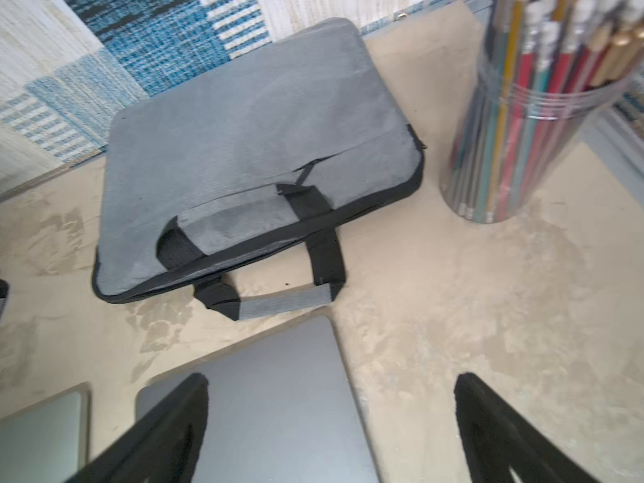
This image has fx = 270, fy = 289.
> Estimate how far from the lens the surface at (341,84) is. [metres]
I'd estimate 0.345 m.
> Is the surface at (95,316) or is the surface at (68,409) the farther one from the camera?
I'd go with the surface at (95,316).
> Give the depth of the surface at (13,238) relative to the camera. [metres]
Around 0.445 m.
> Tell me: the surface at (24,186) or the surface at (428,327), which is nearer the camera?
Going with the surface at (428,327).
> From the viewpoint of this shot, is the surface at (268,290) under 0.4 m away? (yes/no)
yes
